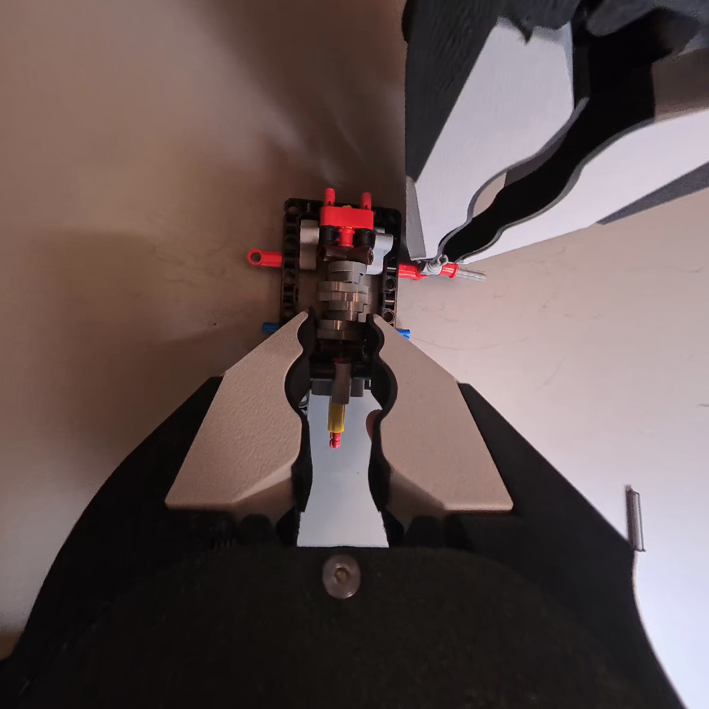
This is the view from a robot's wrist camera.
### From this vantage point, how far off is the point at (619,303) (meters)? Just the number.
0.185

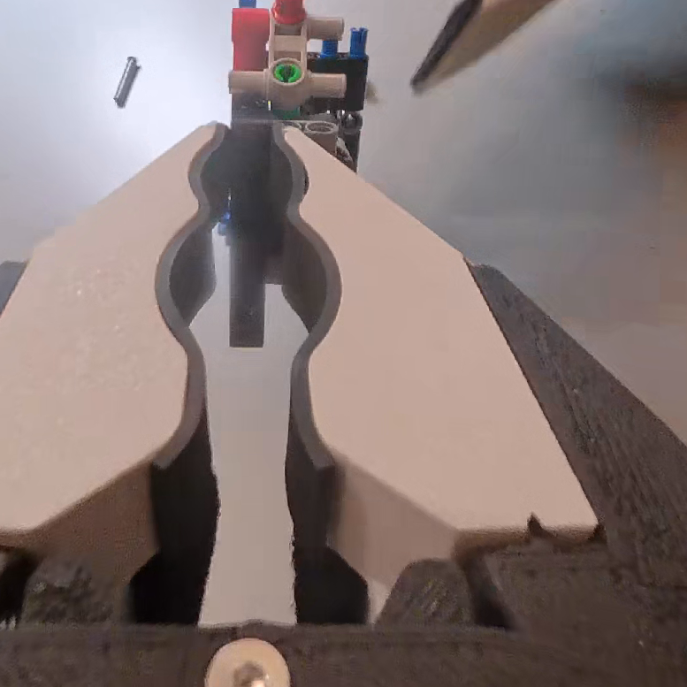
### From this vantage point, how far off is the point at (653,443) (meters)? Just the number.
0.081

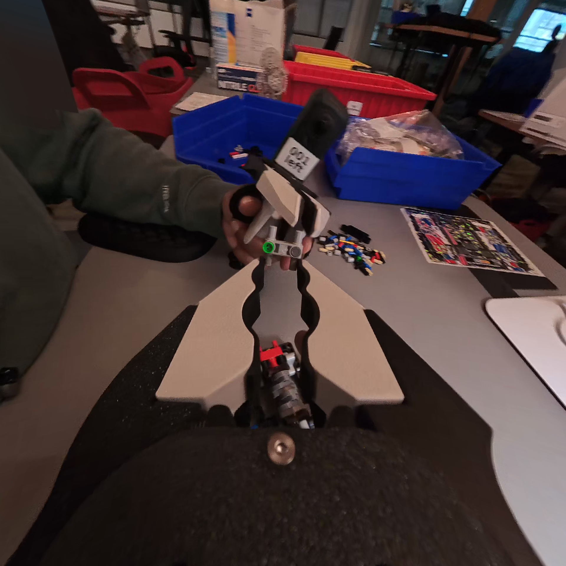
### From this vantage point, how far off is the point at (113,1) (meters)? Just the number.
4.064

